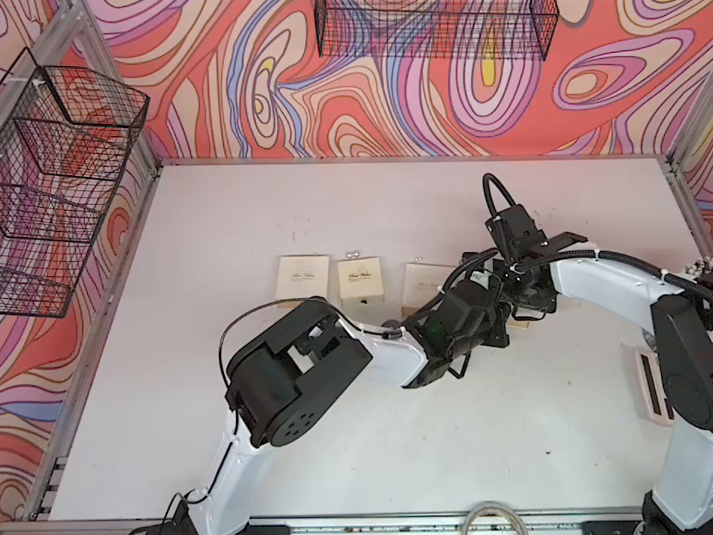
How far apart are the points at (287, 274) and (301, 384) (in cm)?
48.1
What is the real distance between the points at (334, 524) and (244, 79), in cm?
80.6
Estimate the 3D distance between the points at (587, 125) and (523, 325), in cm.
50.3
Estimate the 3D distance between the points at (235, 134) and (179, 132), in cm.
11.9
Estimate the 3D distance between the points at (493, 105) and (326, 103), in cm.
35.1
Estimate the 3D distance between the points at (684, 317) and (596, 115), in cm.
75.3
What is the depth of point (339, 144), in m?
1.233
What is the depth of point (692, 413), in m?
0.526
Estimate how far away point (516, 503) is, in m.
0.792
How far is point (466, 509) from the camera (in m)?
0.782
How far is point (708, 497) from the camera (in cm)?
60.1
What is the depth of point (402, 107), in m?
1.168
